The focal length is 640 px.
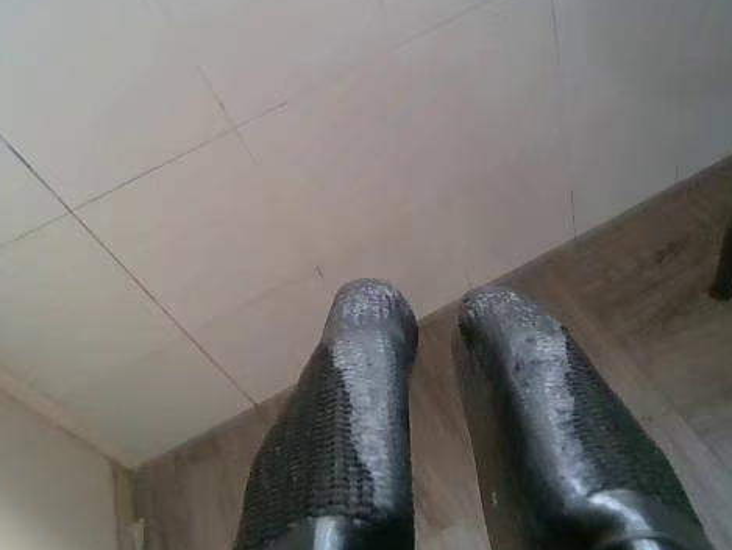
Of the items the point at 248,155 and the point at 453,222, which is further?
the point at 453,222

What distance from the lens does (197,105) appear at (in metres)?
0.66

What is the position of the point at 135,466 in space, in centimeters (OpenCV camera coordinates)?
(-35.7, 29.5, 101.9)

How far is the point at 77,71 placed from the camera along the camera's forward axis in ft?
1.95

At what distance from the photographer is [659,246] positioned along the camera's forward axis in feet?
3.15

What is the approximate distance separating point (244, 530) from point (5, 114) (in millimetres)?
654

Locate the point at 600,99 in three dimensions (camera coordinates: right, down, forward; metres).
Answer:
(0.323, -0.242, 0.854)

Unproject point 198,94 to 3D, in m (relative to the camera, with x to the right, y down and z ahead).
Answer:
(-0.172, -0.186, 0.656)

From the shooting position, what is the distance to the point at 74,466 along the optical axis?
81.1cm

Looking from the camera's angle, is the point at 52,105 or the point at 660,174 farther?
the point at 660,174

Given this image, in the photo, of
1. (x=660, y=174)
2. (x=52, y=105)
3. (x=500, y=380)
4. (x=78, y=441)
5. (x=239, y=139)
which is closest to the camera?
(x=500, y=380)

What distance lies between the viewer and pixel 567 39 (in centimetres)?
77.1

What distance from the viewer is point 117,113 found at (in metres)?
0.64

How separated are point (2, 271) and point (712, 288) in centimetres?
92.3

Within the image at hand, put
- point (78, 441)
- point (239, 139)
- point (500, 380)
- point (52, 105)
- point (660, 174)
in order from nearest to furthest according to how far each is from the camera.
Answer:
point (500, 380) < point (52, 105) < point (239, 139) < point (78, 441) < point (660, 174)

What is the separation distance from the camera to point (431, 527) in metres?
0.82

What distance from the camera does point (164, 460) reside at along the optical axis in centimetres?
99.7

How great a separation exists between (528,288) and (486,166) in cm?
22.3

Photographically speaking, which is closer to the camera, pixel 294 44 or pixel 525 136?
pixel 294 44

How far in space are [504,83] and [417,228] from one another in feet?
0.78

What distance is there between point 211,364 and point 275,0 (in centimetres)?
55.3

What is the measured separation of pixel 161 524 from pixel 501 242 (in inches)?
25.48

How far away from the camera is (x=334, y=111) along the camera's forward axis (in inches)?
28.67
